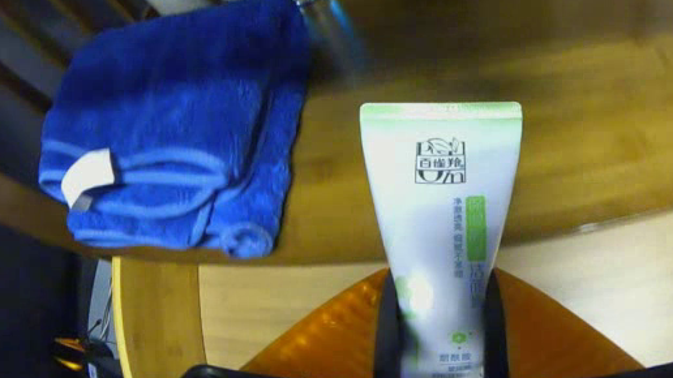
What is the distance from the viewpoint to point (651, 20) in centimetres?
19.2

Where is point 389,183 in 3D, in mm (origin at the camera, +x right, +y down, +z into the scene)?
(14, -2, 111)

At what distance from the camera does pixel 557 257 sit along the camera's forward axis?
0.281m

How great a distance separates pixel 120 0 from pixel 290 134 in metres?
0.267

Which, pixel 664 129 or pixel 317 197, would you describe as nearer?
pixel 664 129

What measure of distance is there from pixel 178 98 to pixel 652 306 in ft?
1.153

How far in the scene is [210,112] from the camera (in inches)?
8.60

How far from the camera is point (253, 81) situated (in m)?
0.227

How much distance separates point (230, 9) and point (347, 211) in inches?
6.35

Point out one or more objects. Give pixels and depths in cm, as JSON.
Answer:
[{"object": "folded blue towel", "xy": [176, 124], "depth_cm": 22.2}, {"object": "countertop", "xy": [594, 77], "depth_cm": 19.9}, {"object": "drawer", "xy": [646, 286], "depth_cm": 24.6}]

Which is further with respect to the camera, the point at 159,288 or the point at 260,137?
the point at 159,288

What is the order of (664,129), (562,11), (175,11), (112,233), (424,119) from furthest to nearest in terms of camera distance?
(175,11)
(112,233)
(562,11)
(664,129)
(424,119)

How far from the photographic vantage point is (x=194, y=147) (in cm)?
21.1

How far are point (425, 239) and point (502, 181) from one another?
0.028 metres

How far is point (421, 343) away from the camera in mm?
125

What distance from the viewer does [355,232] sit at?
22.9 centimetres

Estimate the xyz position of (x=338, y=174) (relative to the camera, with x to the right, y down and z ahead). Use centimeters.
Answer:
(0.1, -1.0, 24.5)

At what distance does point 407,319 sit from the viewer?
0.126 metres
